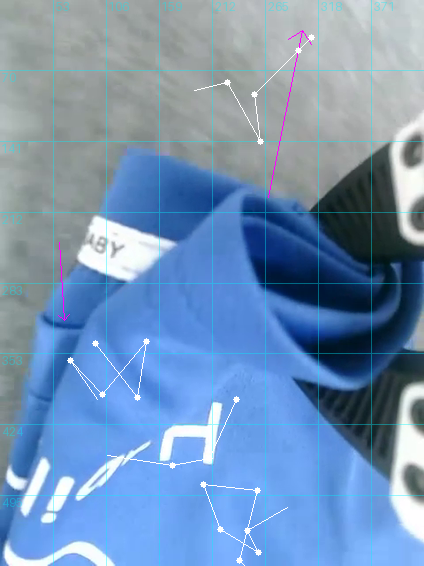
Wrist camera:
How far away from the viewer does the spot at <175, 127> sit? From the viewpoint of this photo, the spot at <175, 127> is 15.7 centimetres away.
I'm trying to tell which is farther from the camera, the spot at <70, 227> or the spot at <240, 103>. Measured from the camera, the farther of the spot at <70, 227> and the spot at <240, 103> is the spot at <240, 103>.
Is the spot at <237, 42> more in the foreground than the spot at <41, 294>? No
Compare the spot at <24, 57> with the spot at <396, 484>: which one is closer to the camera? Out of the spot at <24, 57> and the spot at <396, 484>, closest to the camera is the spot at <396, 484>.
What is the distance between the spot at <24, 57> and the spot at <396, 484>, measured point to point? distance from the spot at <24, 57> to the spot at <396, 484> is roughly 16.5 centimetres
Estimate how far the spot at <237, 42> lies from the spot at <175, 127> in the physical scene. As the crow flies, the spot at <175, 127> to the spot at <237, 42> is 4.8 centimetres.
